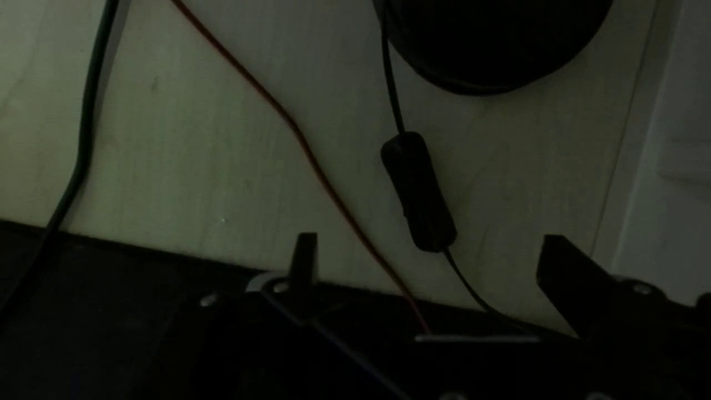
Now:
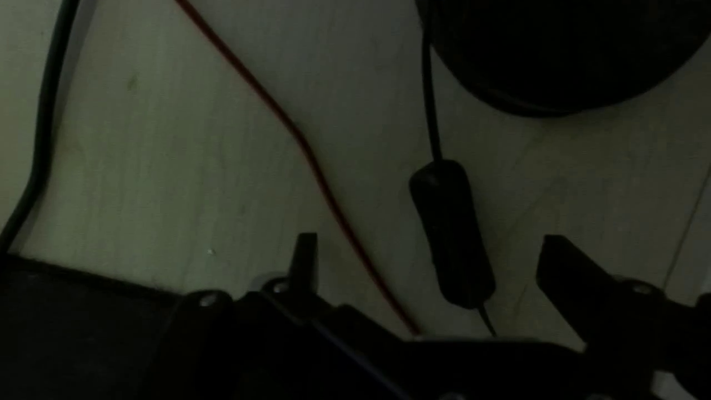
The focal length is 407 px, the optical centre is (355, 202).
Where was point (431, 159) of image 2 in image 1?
[396, 132]
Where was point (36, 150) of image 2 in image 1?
[80, 144]
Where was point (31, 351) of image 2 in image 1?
[81, 312]
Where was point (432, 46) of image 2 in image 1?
[389, 42]
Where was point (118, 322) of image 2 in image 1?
[151, 283]
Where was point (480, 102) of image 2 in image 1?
[433, 85]
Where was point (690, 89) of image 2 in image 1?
[600, 64]
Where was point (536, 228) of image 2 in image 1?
[488, 185]
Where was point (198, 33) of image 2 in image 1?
[203, 43]
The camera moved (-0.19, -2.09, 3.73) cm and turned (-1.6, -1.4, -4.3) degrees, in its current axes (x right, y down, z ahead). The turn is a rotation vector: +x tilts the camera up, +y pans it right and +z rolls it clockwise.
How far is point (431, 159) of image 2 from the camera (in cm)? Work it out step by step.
Match in image 1: (396, 132)
Lens distortion: small
Without the rotation = (396, 132) rotated by (1.6, 1.4, 4.3) degrees = (412, 124)
Parallax in y = 124 - 159 = -35 px
Pixels from centre = 124 - 202 = -78 px
Depth = (focal length * move down - pixels from centre * move ahead) / parallax = (407 * (-2.09) - (-78) * 3.73) / (-35) = (-850.63 - (-290.94)) / (-35) = -559.69 / (-35) = 16.0 cm
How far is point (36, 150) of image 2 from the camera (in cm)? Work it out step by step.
Match in image 1: (80, 144)
Lens distortion: small
Without the rotation = (80, 144) rotated by (1.6, 1.4, 4.3) degrees = (98, 113)
Parallax in x = 98 - 36 = 62 px
Pixels from centre = 98 - 355 = -257 px
Depth = (focal length * move right - pixels from centre * move ahead) / parallax = (407 * (-0.19) - (-257) * 3.73) / 62 = (-77.33 - (-958.61)) / 62 = 881.28 / 62 = 14.2 cm
